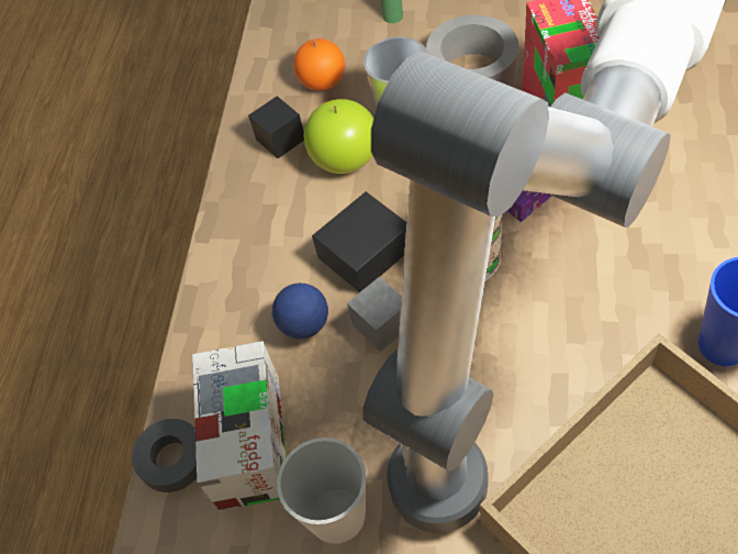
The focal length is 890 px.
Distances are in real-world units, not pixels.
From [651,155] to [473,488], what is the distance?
35.2 cm

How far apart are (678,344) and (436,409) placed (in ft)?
1.142

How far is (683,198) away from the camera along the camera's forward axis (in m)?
0.964

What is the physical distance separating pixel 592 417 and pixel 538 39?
388 millimetres

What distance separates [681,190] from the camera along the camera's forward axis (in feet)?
3.183

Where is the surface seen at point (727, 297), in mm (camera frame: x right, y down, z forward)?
(340, 19, 835)

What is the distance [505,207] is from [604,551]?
1.338 feet

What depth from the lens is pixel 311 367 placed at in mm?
903

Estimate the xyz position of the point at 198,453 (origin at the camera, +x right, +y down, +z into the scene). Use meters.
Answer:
(-0.148, 0.153, 0.783)

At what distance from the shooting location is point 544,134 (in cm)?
50.0

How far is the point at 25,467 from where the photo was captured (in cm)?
157.6

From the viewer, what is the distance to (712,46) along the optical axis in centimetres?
108.2

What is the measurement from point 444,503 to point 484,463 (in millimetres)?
52

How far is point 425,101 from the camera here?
0.469m

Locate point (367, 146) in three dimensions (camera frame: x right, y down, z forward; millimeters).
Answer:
(-2, -144, 991)

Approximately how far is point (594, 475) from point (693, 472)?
88 mm

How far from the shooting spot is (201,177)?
1895 mm

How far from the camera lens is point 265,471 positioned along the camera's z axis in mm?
770
